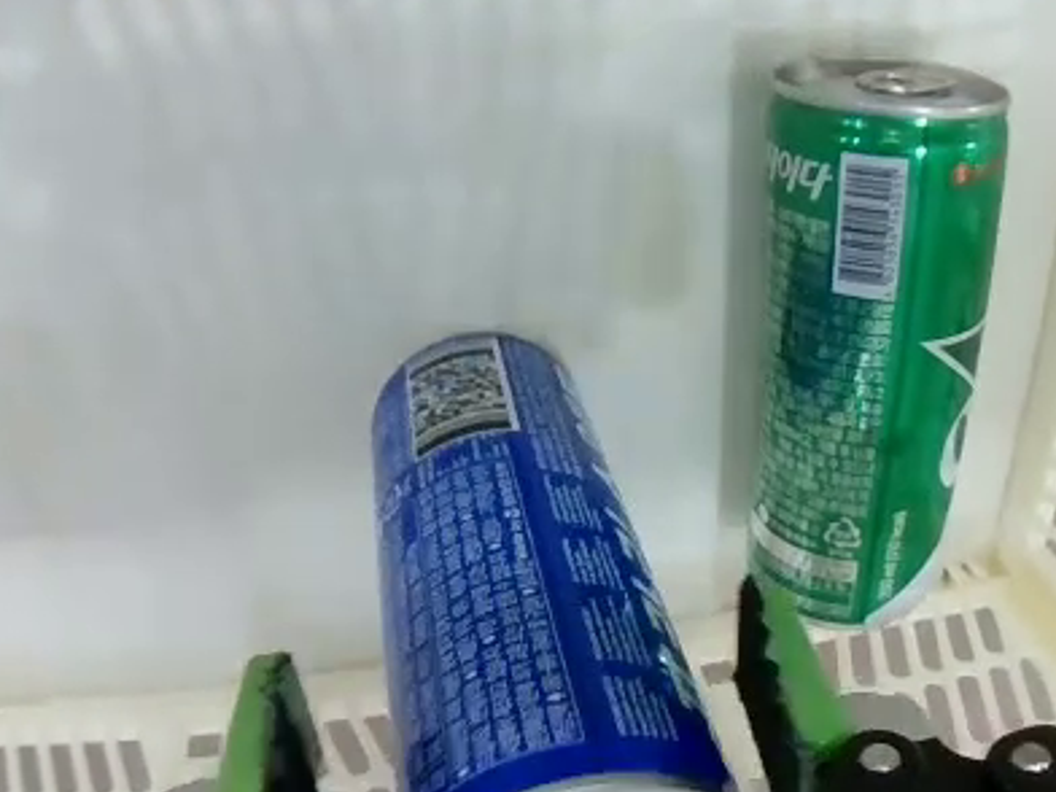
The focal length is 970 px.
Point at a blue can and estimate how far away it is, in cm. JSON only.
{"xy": [537, 645], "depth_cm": 14.3}
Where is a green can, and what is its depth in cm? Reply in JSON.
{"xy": [874, 335], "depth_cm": 19.1}
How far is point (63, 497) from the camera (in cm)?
22.8
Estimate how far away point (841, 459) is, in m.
0.209
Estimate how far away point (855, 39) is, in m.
0.206
